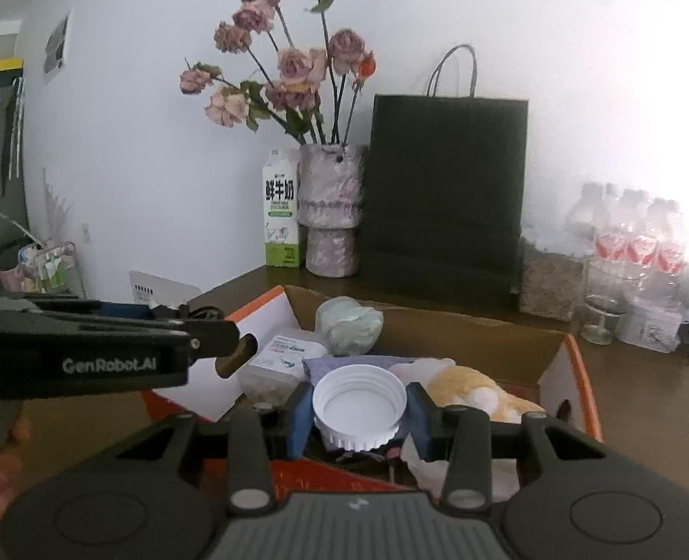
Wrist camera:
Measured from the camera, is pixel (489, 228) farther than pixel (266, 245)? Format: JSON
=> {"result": false}
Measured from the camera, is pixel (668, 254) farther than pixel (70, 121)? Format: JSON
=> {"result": false}
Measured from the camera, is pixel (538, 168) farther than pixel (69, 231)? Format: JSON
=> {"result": false}
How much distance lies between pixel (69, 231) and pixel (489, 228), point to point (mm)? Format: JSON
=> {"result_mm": 1808}
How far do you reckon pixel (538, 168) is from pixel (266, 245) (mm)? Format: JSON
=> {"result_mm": 538}
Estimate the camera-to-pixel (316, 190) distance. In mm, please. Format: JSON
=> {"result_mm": 629}
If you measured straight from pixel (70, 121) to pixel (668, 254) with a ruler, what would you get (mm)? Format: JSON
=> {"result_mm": 2006}
